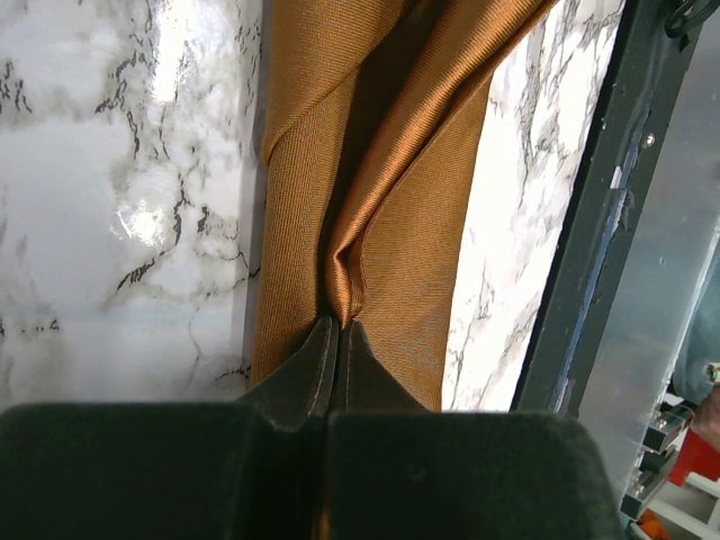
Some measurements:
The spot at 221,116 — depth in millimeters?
111mm

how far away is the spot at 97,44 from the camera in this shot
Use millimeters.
90mm

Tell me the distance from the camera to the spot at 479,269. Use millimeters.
218mm

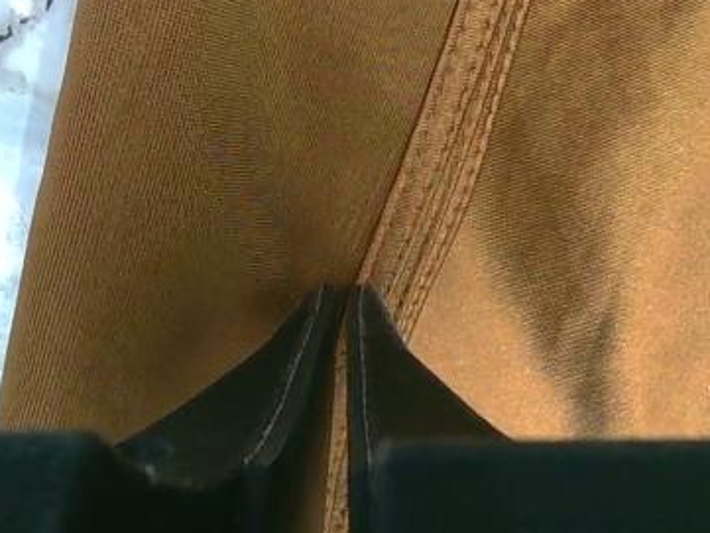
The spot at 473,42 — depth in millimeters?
139mm

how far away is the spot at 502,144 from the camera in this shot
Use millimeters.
148mm

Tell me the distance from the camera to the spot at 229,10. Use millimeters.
125mm

